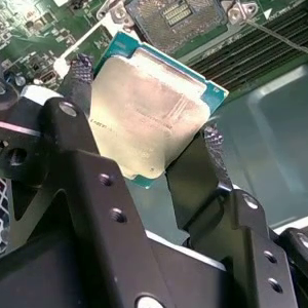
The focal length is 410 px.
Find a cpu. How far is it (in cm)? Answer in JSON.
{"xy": [150, 118], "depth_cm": 14.3}
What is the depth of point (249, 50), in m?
0.313
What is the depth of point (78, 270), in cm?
7.3
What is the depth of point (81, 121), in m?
0.114
